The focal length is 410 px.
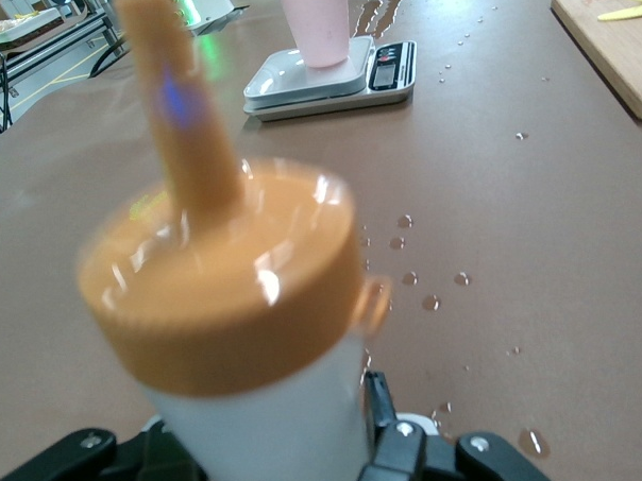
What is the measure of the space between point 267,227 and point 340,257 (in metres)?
0.016

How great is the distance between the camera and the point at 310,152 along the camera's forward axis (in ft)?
1.384

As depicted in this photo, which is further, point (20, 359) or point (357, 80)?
point (357, 80)

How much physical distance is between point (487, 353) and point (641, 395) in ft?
0.223

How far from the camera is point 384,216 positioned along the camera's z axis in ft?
1.053

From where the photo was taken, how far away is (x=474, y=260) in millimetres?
267

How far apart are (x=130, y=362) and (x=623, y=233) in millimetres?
288

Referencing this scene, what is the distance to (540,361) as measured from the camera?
0.207 meters

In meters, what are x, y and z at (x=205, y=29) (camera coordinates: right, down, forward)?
(-0.268, -0.492, 0.957)

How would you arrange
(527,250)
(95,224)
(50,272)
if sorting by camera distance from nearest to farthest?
(527,250), (50,272), (95,224)

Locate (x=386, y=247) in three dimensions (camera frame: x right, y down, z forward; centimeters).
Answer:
(4.7, 0.5, 29.5)

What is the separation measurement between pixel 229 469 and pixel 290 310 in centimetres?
5.4

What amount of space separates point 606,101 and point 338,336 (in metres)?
0.402

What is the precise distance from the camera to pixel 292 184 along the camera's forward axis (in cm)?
8.9

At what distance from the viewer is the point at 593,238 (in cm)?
25.6

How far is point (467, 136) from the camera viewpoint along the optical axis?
375 millimetres

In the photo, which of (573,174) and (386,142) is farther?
(386,142)

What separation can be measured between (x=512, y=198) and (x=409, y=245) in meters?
0.087

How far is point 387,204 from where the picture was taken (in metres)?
0.331

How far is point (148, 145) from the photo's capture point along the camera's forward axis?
53.1 cm

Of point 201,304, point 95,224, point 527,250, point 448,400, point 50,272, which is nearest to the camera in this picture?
point 201,304

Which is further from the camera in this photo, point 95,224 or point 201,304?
point 95,224

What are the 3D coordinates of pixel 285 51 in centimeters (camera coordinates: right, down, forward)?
(-4.8, -25.5, 55.4)
